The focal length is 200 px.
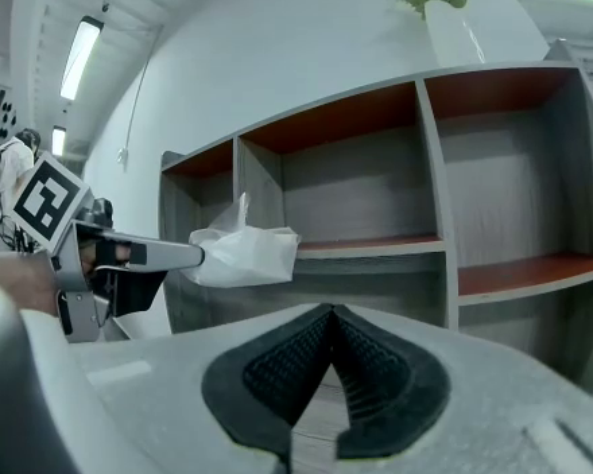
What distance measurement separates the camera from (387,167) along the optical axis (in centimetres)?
32.6

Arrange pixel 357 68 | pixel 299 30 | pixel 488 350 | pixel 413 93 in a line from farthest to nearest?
pixel 299 30 → pixel 357 68 → pixel 413 93 → pixel 488 350

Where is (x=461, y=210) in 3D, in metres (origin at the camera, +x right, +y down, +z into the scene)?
(0.267, -0.036, 0.263)

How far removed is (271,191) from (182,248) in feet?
0.805

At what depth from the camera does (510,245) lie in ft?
0.732

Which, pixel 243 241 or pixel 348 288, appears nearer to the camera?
pixel 243 241

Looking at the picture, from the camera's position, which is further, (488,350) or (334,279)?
(334,279)

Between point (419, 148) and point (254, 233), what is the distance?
12.03 inches

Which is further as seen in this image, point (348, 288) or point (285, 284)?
point (285, 284)

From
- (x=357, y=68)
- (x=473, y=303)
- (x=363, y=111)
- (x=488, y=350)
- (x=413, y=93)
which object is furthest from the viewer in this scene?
(x=357, y=68)

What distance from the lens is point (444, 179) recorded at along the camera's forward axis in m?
0.177

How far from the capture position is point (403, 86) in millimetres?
191

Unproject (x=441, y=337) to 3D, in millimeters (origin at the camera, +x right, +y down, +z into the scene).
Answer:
(57, 44, 67)

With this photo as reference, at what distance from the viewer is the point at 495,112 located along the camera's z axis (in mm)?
203

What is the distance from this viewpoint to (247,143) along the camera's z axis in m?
0.353

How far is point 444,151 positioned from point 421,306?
0.912 feet

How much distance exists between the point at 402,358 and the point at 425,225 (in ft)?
1.011

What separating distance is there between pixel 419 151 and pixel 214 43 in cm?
90.8

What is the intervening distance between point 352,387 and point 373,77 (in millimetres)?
475

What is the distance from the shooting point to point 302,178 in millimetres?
421

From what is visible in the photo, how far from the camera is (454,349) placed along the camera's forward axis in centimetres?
5.7

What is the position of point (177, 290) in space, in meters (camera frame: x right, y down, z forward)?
(-0.325, 0.148, 0.536)

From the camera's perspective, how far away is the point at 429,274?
302 millimetres
